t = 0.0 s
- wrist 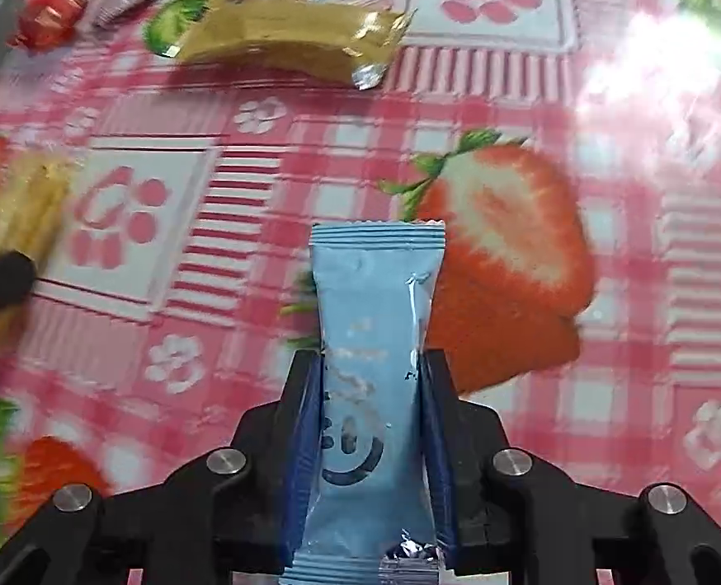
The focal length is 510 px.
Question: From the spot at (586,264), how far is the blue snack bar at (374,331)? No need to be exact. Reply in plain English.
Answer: 6 centimeters

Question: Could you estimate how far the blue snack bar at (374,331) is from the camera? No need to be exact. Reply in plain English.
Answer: Depth: 12 centimeters.

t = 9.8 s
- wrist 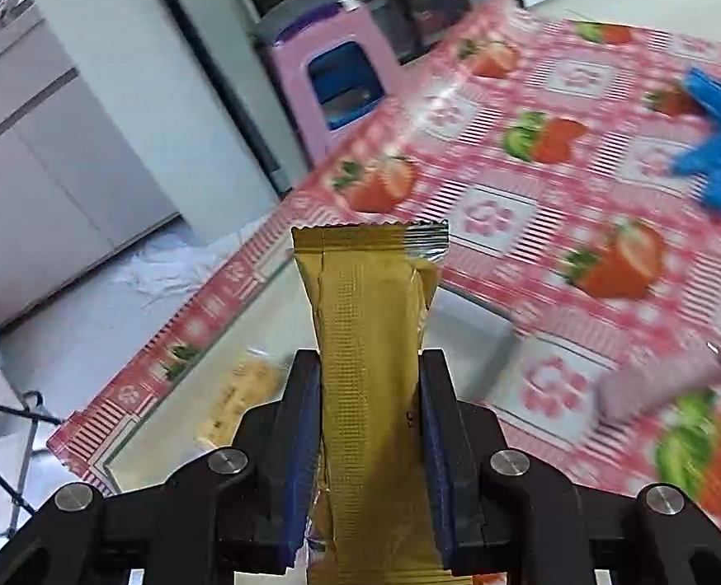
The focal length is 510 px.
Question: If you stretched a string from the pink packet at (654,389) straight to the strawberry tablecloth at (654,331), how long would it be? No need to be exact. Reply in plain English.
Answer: Straight line: 4 centimeters.

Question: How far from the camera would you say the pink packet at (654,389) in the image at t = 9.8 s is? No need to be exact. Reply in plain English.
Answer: About 29 centimeters from the camera.

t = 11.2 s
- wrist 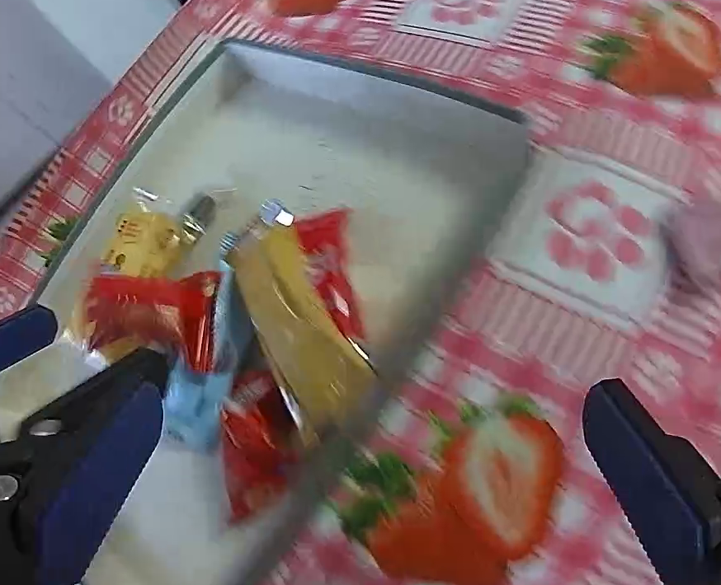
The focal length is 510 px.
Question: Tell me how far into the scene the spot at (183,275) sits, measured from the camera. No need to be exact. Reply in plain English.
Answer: Around 26 centimeters.

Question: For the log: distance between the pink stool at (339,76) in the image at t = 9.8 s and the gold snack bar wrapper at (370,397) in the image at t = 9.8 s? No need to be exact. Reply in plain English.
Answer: It's about 134 centimeters.

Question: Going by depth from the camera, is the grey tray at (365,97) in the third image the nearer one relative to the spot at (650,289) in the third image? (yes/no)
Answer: No

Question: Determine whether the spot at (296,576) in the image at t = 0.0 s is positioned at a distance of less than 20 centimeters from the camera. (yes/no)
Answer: Yes

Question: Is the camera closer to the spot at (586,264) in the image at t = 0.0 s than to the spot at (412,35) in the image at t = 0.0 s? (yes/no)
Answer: Yes

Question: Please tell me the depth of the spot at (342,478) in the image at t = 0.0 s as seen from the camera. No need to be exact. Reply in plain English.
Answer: 10 centimeters or so.

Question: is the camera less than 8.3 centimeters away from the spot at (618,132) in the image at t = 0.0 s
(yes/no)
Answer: No

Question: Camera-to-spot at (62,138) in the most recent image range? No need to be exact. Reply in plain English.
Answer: About 126 centimeters from the camera.

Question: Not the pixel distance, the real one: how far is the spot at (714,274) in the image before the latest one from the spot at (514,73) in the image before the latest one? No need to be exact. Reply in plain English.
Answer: About 35 centimeters apart.

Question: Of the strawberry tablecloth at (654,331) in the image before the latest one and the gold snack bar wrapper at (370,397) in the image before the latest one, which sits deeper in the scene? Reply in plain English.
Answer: The more distant is the strawberry tablecloth.

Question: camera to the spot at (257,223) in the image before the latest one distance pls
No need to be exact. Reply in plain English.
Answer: Estimated at 146 centimeters.

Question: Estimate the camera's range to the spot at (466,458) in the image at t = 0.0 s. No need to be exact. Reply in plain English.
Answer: Roughly 8 centimeters from the viewpoint.

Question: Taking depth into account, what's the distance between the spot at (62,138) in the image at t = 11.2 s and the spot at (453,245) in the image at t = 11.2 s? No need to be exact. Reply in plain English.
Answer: 145 centimeters

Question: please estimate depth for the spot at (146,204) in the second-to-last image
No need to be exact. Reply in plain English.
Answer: 143 centimeters from the camera.

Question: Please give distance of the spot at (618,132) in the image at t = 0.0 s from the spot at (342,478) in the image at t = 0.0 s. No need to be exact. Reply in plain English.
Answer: Somewhere around 13 centimeters.

